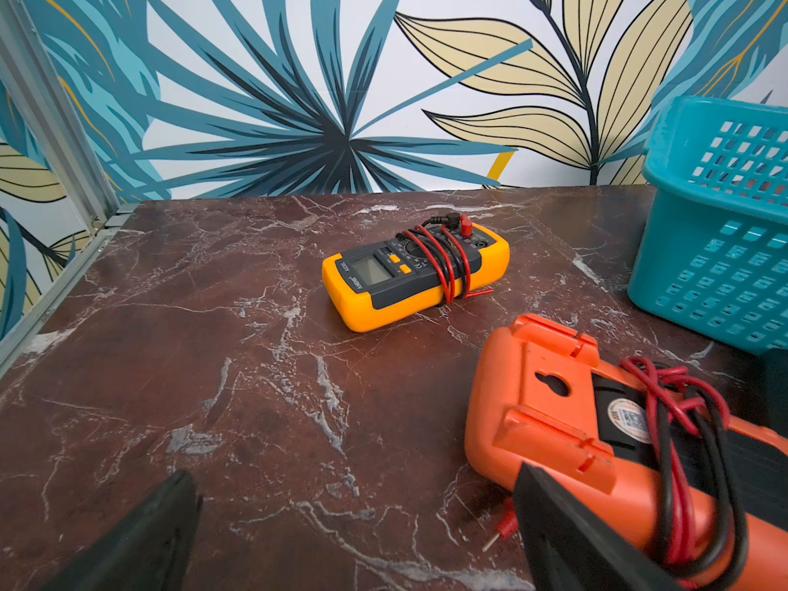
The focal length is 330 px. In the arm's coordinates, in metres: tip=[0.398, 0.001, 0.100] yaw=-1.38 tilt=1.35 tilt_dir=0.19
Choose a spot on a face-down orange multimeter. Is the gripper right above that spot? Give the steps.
Face-down orange multimeter: at (572, 427)
Spot straight below the gripper: (351, 570)
Error right in the image ~ 0.089 m
Error up in the image ~ 0.031 m
Image right, in the arm's axes = (cos(yaw), sin(yaw)) = (cos(-1.38), sin(-1.38)) = (0.190, -0.982)
Image up, in the arm's axes = (-sin(yaw), cos(yaw)) = (0.982, 0.190)
Move = error right * image right + error up * image up = 0.089 * (0.190, -0.982) + 0.031 * (0.982, 0.190) = (0.047, -0.082) m
Goal = tip + move = (0.398, 0.001) + (0.047, -0.082) = (0.445, -0.081) m
Length of the move = sqrt(0.047**2 + (-0.082)**2) = 0.095 m
Lined up (within 0.02 m)? 0.095 >= 0.02, so no
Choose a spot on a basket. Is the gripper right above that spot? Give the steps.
Basket: at (733, 257)
Spot straight below the gripper: (351, 570)
Error right in the image ~ 0.235 m
Error up in the image ~ 0.131 m
Image right, in the arm's axes = (cos(yaw), sin(yaw)) = (cos(-1.38), sin(-1.38)) = (0.190, -0.982)
Image up, in the arm's axes = (-sin(yaw), cos(yaw)) = (0.982, 0.190)
Move = error right * image right + error up * image up = 0.235 * (0.190, -0.982) + 0.131 * (0.982, 0.190) = (0.173, -0.206) m
Goal = tip + move = (0.398, 0.001) + (0.173, -0.206) = (0.571, -0.205) m
Length of the move = sqrt(0.173**2 + (-0.206)**2) = 0.269 m
Lined up (within 0.02 m)? 0.269 >= 0.02, so no
